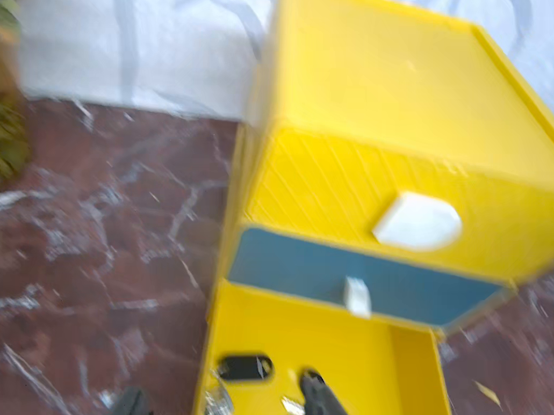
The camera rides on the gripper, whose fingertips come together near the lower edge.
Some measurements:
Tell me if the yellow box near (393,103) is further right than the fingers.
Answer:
Yes.
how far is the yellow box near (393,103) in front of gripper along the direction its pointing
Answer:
146 millimetres.
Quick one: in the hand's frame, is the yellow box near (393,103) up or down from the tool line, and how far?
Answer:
40 millimetres up.
